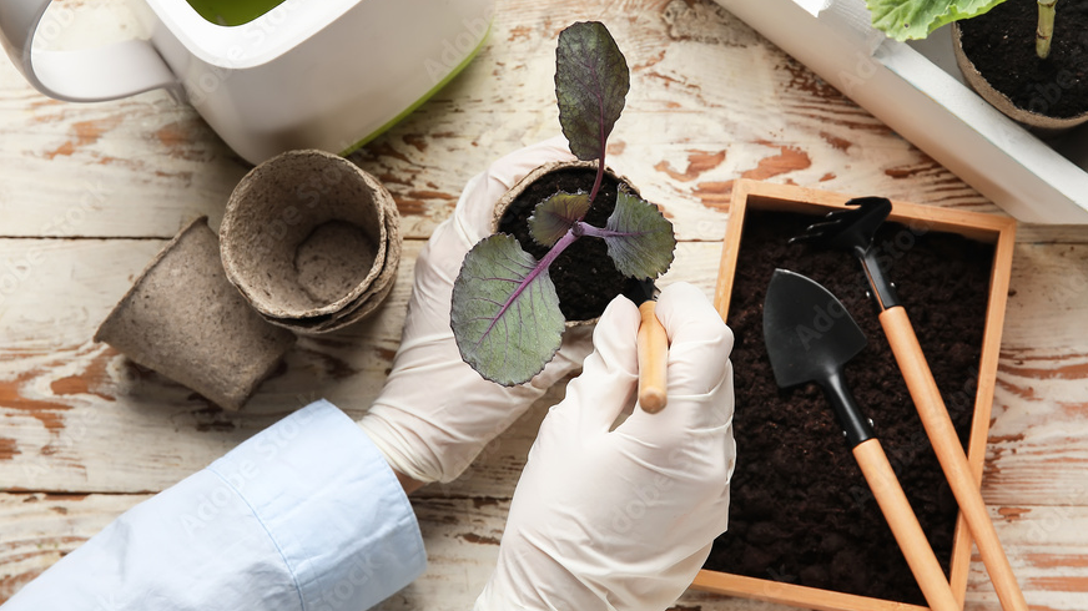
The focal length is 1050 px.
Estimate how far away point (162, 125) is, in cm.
55.7
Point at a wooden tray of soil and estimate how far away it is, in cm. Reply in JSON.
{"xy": [800, 432], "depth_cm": 49.4}
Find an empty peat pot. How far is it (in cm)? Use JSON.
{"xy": [196, 322], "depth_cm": 49.6}
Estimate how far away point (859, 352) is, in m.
0.49
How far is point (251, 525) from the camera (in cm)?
47.8
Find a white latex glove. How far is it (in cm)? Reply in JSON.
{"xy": [429, 357], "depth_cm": 51.2}
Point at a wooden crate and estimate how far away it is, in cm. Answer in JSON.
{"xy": [982, 397], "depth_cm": 48.4}
